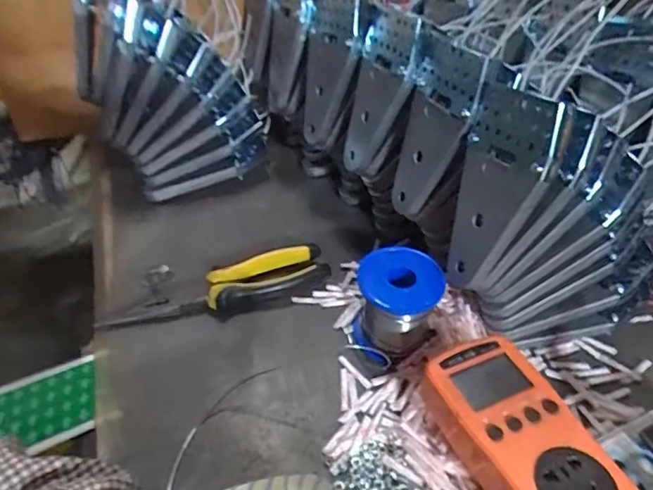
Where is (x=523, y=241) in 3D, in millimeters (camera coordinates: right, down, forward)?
(127, -2, 323)

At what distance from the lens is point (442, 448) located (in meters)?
0.312

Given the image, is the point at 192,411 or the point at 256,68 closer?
the point at 192,411

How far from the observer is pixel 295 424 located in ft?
1.129

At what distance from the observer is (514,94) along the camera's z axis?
297 millimetres

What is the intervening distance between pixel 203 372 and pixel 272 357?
52 millimetres

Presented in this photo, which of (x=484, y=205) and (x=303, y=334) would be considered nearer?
(x=484, y=205)

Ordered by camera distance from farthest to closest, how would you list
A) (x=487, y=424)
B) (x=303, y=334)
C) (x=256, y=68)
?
(x=256, y=68)
(x=303, y=334)
(x=487, y=424)

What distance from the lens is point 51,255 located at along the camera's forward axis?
3.655 ft

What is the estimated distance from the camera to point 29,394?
368mm

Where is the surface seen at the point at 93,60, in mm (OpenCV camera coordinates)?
(-295, -233, 632)

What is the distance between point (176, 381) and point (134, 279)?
12.1cm

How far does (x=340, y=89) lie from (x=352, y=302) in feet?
0.601

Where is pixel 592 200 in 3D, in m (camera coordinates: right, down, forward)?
(0.168, -0.028, 0.316)

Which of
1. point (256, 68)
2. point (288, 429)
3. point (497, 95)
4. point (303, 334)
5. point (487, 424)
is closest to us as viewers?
point (487, 424)

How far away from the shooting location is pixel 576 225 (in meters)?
0.326

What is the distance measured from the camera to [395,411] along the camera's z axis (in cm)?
35.0

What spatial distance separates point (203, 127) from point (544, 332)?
362 millimetres

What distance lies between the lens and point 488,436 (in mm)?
273

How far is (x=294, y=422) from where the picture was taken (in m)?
0.345

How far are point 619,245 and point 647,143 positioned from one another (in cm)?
7.4

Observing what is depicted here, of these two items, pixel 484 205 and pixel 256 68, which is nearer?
pixel 484 205

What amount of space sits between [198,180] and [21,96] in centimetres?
24.7
